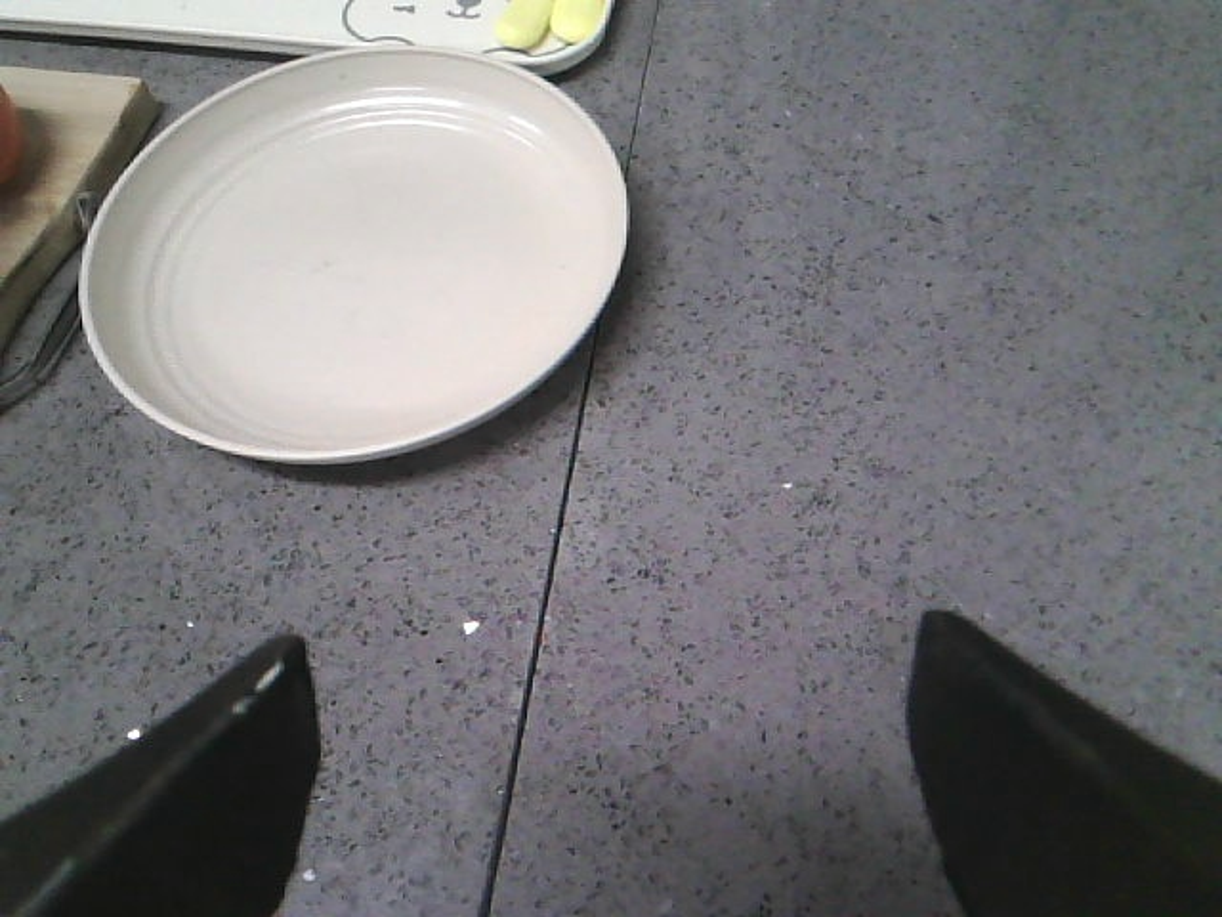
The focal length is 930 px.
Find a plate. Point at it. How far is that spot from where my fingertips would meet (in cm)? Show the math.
Where the fingertips would meet: pixel (622, 692), depth ≈ 11.7 cm
Plate: pixel (352, 249), depth ≈ 36.4 cm
Ahead = object depth - fingertip depth = 36.4 - 11.7 = 24.7 cm
Right of the fingertips ≈ -10.4 cm
Down from the fingertips ≈ -10.5 cm
Total distance = √(ahead² + right² + down²) = √(24.7² + (-10.4)² + (-10.5)²) = 28.8 cm
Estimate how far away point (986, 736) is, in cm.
9.5
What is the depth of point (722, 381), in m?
0.322
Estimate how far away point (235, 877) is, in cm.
9.2
